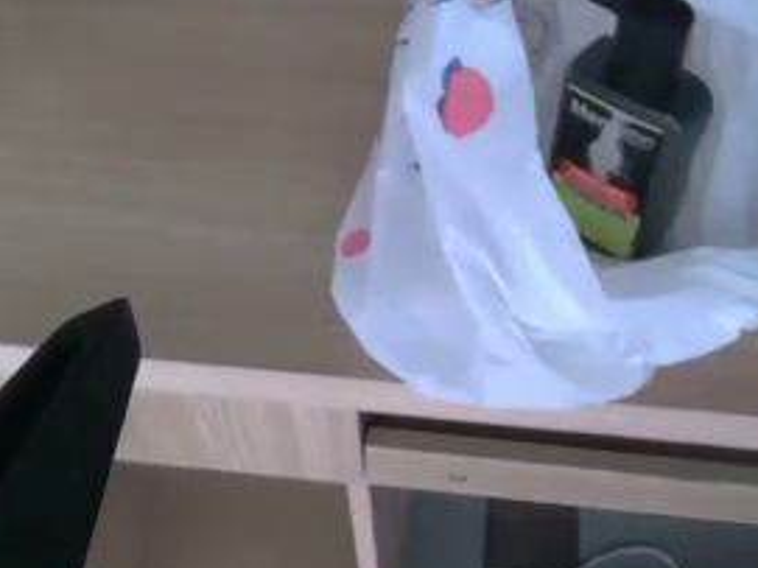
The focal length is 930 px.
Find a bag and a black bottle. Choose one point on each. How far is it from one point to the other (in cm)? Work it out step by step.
Bag: pixel (507, 320), depth ≈ 37.6 cm
Black bottle: pixel (633, 113), depth ≈ 41.3 cm
Difference in the image plane ≈ 11.2 cm
Depth difference = 41.3 − 37.6 = 3.7 cm
Distance = √(difference in the image plane² + depth difference²) = √(11.2² + 3.7²) = 11.8 cm
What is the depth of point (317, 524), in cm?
104.8
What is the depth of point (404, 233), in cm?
41.4
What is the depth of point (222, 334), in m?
0.46
